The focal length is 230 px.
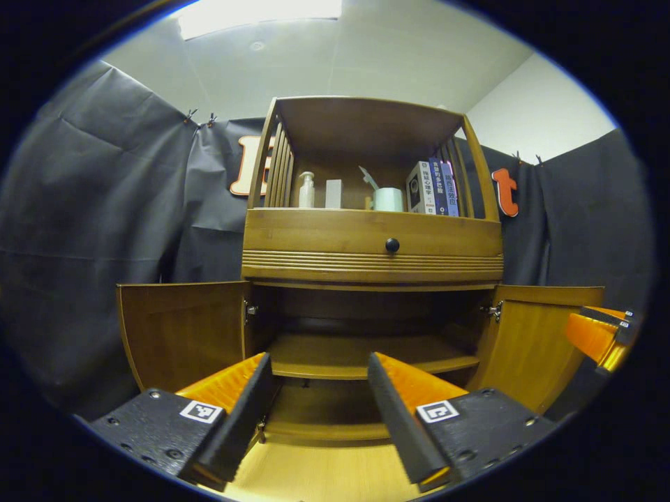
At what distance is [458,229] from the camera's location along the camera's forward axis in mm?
381

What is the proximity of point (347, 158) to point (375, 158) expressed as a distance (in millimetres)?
111

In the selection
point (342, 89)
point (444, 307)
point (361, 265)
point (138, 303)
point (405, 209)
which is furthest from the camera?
point (342, 89)

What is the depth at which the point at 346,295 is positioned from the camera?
0.682 meters

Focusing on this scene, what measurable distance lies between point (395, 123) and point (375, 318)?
72.5 centimetres

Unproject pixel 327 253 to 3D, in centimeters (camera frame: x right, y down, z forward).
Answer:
(-1.2, 0.5, 37.9)

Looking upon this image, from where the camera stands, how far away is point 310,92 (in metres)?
1.411

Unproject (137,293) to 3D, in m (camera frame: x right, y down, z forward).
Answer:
(-0.180, 0.045, 0.141)

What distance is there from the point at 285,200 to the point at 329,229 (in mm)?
392

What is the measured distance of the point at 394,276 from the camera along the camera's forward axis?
37.2cm

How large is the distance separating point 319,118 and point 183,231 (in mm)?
645

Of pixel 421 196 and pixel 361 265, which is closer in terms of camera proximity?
pixel 361 265

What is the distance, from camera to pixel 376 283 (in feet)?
1.245

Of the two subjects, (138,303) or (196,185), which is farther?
(196,185)

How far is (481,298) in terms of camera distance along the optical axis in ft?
1.413

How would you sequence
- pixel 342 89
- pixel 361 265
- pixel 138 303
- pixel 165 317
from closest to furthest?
1. pixel 138 303
2. pixel 165 317
3. pixel 361 265
4. pixel 342 89

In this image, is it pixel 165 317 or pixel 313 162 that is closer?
pixel 165 317

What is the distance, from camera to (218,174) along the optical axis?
0.799 metres

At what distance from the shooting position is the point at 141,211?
482 millimetres

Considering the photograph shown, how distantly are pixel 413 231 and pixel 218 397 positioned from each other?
38.4 centimetres

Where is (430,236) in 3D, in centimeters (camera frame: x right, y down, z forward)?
(17.5, -3.1, 38.0)

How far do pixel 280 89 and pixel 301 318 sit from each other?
6.353 feet

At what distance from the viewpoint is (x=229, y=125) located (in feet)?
2.840
